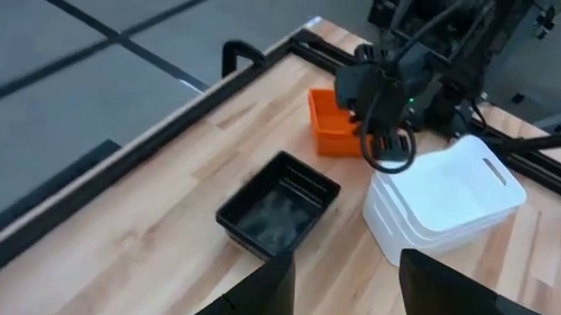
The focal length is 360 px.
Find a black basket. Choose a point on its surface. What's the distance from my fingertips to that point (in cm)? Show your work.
Where the fingertips would meet: at (347, 266), depth ≈ 11.0 cm
Black basket: at (272, 212), depth ≈ 56.7 cm
Ahead = object depth - fingertip depth = 56.7 - 11.0 = 45.7 cm
Right of the fingertips ≈ -7.6 cm
Down from the fingertips ≈ -0.6 cm
Distance = √(ahead² + right² + down²) = √(45.7² + (-7.6)² + (-0.6)²) = 46.3 cm
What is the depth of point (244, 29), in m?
2.38
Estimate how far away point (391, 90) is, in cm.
40.2
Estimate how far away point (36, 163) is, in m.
1.50
